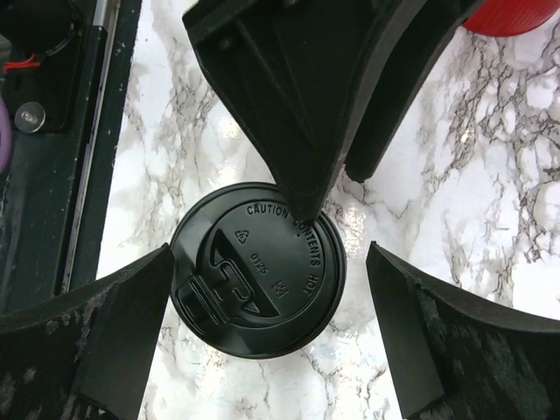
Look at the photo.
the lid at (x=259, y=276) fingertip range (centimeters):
2.0
